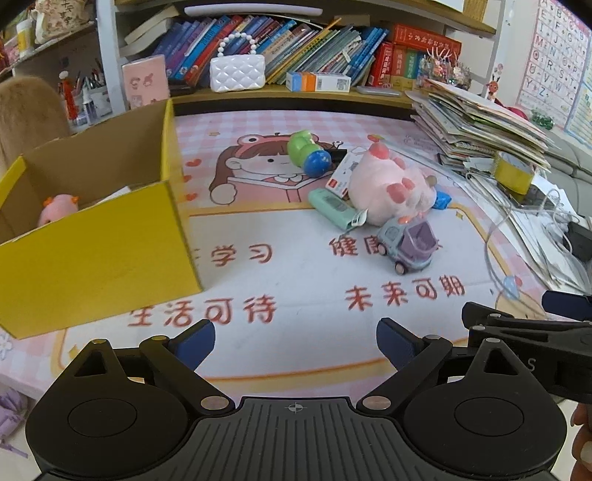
If they were matching objects, which would take up fewer pixels in this wrist-camera shot, the bookshelf located at column 281, row 48 or the plush located at column 389, row 183? Answer in JSON.
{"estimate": "the bookshelf"}
If the image were flipped top to bottom before planning, on which side, right or left, would the yellow box located at column 93, row 237 appear? Answer in JSON.
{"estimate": "left"}
If someone blew on the truck located at column 409, row 244 from the side facing away from the middle of the photo, which way would it drift in the image, left or right? Answer in JSON.
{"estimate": "left"}
Would the white quilted purse located at column 237, row 72 need a longer hook than the plush located at column 389, row 183 to pull it in to the camera? Answer in JSON.
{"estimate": "yes"}
After mirroring the image left-to-right, which would appear higher, the white quilted purse located at column 237, row 72 or the truck located at column 409, row 244? Answer in JSON.
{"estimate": "the white quilted purse"}
